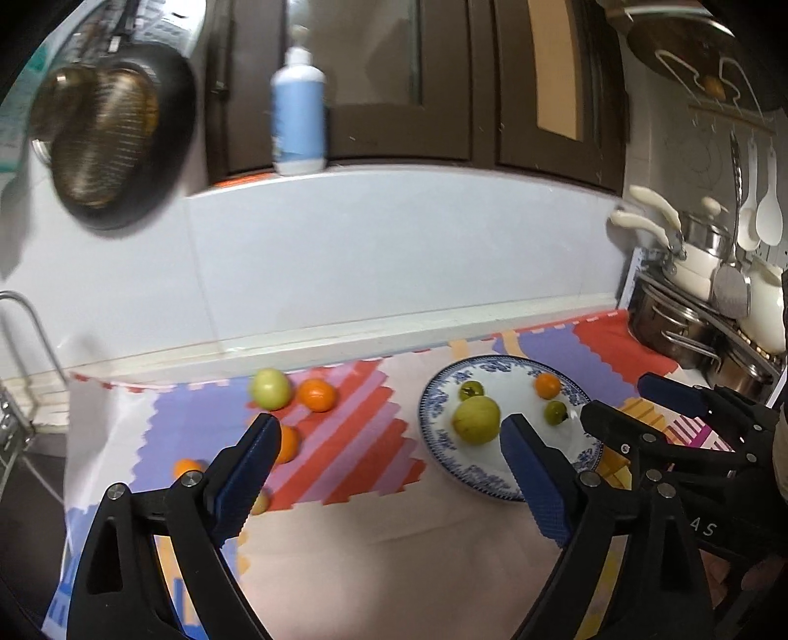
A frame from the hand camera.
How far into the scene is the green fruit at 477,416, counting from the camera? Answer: 26.7 centimeters.
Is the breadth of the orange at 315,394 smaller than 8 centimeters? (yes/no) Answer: Yes.
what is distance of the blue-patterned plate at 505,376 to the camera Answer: 36.7 centimeters.
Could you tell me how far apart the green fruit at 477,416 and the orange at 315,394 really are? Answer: 16.7 centimeters.
